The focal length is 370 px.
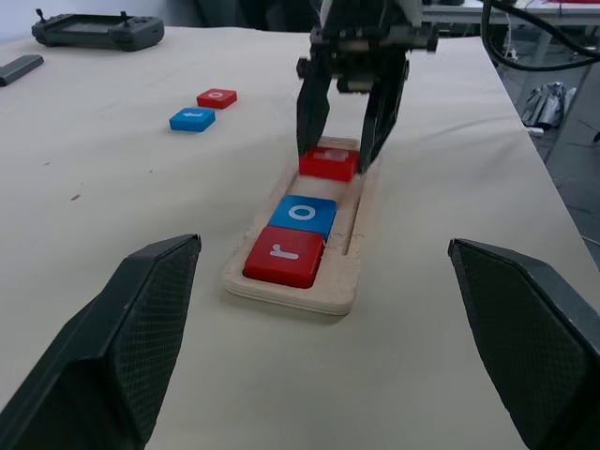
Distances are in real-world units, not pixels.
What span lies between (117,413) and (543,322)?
0.249 ft

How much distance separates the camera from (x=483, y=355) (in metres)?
0.086

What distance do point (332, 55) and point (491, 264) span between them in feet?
0.589

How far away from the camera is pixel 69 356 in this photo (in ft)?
0.181

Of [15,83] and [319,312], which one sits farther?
[15,83]

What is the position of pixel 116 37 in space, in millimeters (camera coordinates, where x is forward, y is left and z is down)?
(536, 271, -282)

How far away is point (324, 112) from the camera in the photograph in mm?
246

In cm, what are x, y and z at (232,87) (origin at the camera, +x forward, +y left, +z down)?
(41.3, 7.6, -15.8)

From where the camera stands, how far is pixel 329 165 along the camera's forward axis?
230 mm

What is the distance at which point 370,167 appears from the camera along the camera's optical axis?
0.249 meters

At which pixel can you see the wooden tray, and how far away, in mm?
[352, 239], 187 mm

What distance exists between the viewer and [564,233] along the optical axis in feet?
0.670

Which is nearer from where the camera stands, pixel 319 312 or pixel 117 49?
pixel 319 312

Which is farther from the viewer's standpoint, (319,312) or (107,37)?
(107,37)

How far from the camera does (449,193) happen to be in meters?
0.234

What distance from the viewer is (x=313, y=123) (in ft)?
0.773

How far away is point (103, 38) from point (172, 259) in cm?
61.1

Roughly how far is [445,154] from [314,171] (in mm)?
114
